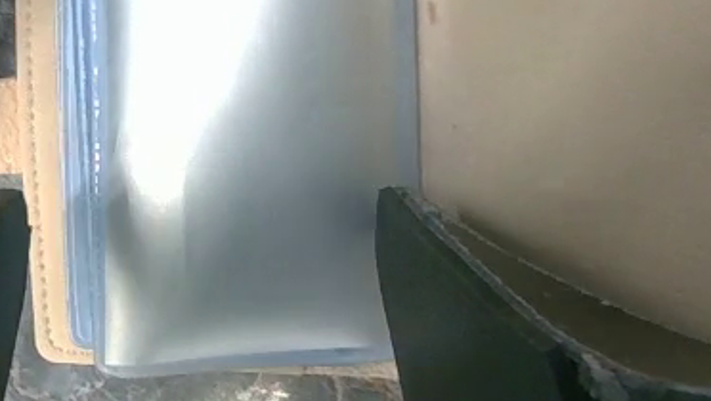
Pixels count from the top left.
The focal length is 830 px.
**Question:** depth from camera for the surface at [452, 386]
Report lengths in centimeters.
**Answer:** Roughly 11.1 centimeters from the viewpoint.

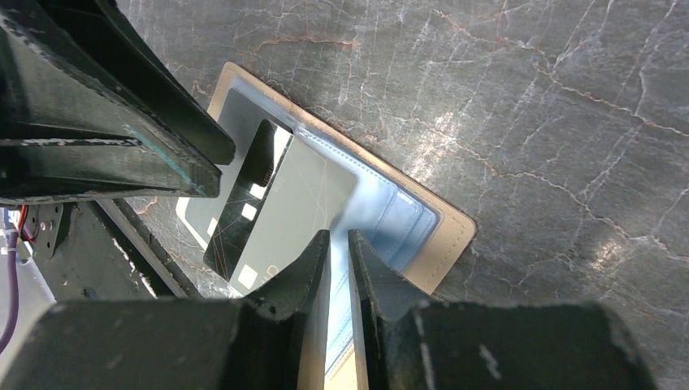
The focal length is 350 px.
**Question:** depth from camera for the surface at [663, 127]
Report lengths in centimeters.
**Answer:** Roughly 10.3 centimeters from the viewpoint.

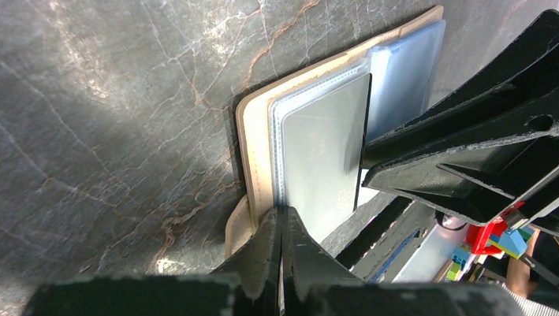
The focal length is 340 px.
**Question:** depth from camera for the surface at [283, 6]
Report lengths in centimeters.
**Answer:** Roughly 11.3 centimeters from the viewpoint.

